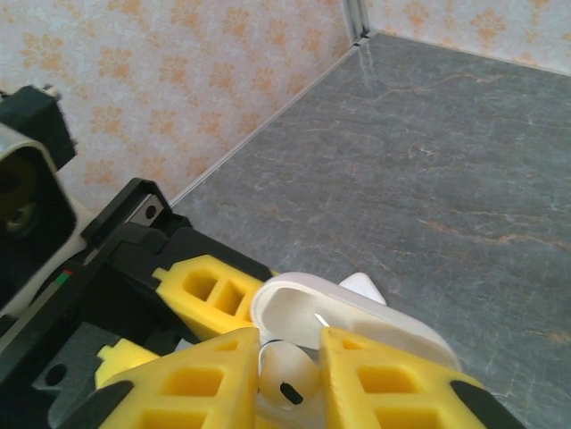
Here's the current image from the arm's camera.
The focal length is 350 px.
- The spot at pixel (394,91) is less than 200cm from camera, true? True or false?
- true
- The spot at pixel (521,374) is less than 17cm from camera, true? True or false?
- false
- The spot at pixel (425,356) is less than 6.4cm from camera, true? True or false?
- false
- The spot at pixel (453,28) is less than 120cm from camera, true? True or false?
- true
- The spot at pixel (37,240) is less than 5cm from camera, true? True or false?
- false
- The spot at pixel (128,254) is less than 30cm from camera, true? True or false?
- true
